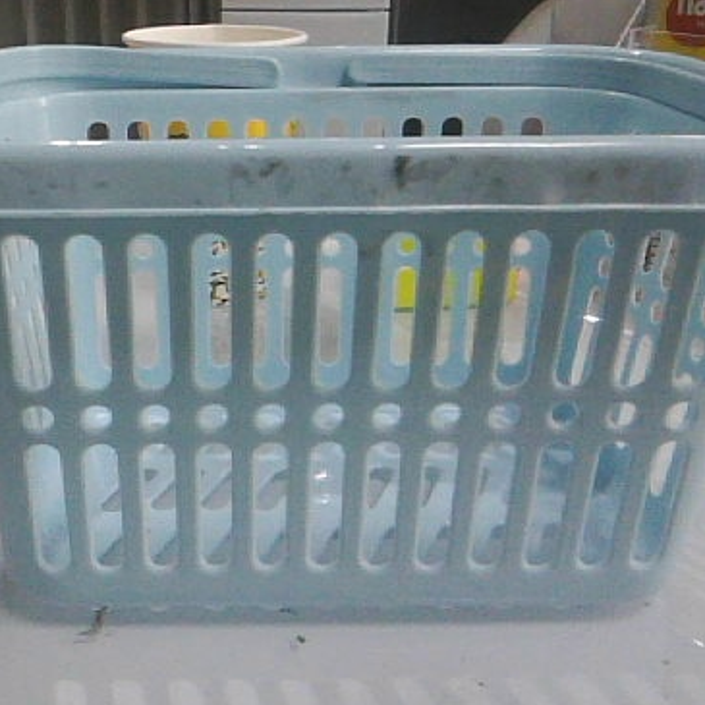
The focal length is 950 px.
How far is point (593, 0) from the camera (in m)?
1.635
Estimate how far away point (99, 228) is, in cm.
28.0
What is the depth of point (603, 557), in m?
0.340
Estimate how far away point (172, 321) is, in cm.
29.5
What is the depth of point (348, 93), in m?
0.458
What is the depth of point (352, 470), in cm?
31.9
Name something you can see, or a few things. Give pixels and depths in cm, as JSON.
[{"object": "grey sofa chair", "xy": [603, 12], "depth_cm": 162.6}]
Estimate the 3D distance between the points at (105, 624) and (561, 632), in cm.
16.8
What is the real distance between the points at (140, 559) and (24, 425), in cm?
6.5
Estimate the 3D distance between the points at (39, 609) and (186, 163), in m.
0.193
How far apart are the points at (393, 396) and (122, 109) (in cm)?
22.9
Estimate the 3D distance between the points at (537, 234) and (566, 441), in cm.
7.5
